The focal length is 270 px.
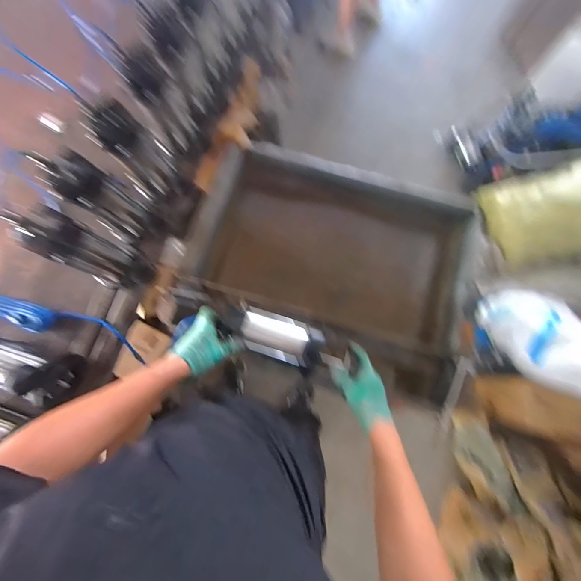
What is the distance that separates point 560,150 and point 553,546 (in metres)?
1.59

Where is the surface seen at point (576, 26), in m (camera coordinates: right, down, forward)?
(1.472, -1.358, 1.384)

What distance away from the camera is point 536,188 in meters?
1.28

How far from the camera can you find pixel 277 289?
0.87m

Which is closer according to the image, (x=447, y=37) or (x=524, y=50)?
(x=524, y=50)

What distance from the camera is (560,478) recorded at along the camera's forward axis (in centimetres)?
112.3

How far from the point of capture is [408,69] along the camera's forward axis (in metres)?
2.03

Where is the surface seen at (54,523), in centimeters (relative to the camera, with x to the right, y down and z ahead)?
(-17.0, 16.8, 19.4)

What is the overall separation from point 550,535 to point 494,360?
0.60 metres

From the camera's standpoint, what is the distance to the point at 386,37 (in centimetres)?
200.5

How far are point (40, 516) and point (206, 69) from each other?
3.058 ft

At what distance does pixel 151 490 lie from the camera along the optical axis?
249 mm

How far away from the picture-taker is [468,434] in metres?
1.22

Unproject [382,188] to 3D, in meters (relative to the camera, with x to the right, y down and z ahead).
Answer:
(0.269, -0.298, 0.785)

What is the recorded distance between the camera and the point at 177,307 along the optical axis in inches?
26.28

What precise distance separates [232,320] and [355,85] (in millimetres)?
2503

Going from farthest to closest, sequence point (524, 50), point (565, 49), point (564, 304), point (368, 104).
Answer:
point (368, 104) > point (524, 50) > point (565, 49) > point (564, 304)

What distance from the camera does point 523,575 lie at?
995 millimetres

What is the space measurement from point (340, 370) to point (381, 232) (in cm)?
49.5

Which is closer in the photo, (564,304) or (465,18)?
(564,304)

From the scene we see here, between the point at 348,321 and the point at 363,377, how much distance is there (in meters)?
0.29

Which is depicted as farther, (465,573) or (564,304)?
(564,304)

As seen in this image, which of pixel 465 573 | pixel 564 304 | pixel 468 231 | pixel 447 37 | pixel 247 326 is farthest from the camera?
pixel 447 37
